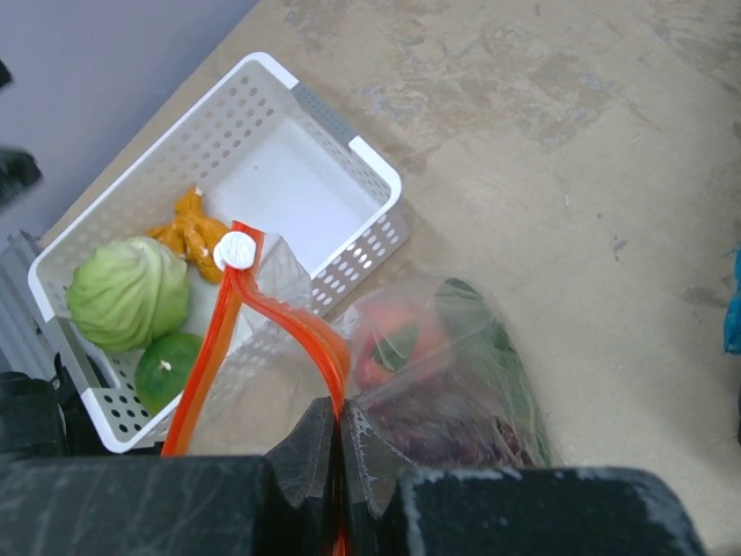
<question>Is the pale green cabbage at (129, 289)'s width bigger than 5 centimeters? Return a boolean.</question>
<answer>True</answer>
